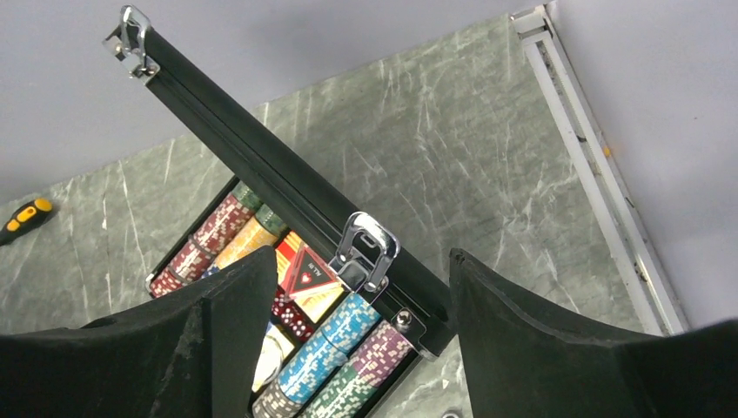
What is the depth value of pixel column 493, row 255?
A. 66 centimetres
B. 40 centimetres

B. 40 centimetres

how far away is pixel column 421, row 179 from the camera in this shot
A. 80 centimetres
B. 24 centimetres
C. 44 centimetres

C. 44 centimetres

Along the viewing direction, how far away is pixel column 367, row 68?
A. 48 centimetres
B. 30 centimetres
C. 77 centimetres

A. 48 centimetres

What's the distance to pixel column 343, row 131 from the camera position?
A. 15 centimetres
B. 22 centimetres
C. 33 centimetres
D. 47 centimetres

D. 47 centimetres

